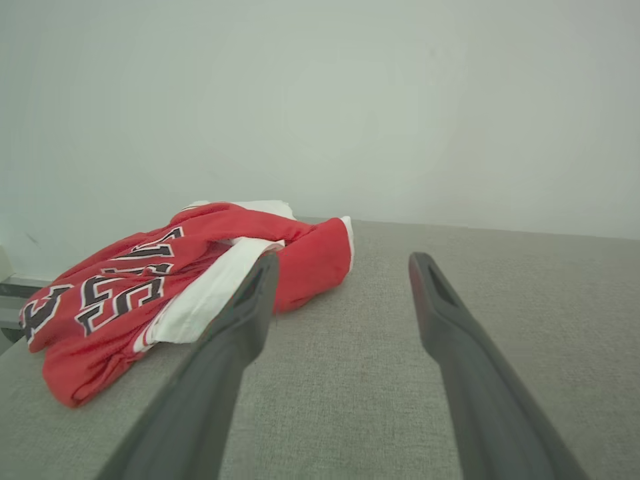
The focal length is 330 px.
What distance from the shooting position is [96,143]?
0.675 metres

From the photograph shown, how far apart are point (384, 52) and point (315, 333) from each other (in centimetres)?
50.1

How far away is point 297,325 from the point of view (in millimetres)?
281

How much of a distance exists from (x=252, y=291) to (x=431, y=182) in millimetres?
597

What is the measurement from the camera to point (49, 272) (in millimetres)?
828

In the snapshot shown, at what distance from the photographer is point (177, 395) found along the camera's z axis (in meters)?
0.061

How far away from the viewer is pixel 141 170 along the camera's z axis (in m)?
0.686

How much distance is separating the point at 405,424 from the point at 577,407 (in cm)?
12.6

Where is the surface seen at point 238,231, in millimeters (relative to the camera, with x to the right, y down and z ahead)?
(-72, -8, 294)

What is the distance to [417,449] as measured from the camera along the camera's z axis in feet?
0.624

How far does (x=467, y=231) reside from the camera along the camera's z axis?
0.450 meters

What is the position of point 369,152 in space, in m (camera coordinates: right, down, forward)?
(0.096, -0.168, 0.616)

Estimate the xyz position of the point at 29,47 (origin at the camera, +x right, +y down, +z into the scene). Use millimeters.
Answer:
(-546, -364, 616)

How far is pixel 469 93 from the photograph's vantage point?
553 mm

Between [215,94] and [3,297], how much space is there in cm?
71.2

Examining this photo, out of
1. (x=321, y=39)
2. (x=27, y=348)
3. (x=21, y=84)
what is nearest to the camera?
(x=27, y=348)

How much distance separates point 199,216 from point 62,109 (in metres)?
0.548

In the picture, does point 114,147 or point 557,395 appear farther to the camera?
point 114,147

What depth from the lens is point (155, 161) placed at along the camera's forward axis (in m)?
0.676

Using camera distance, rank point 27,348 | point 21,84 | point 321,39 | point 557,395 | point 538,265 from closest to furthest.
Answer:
1. point 557,395
2. point 27,348
3. point 538,265
4. point 321,39
5. point 21,84

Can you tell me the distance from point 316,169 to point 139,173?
1.221 feet

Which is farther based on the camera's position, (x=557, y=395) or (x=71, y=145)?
(x=71, y=145)

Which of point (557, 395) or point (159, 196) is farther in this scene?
point (159, 196)
